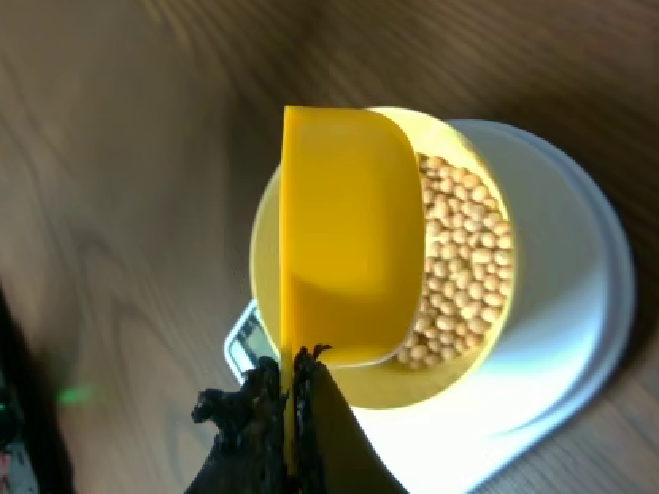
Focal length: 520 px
[request] Farther one, the white scale or the yellow scoop?
[reply] The white scale
[request] For a 13 mm opening, is the yellow scoop narrow enough?
[reply] No
[request] Judging from the image, how far is the white scale at column 445, row 440 from the yellow scoop at column 350, row 229?
[reply] About 166 mm
[request] How long is the yellow scoop?
[reply] About 60 mm
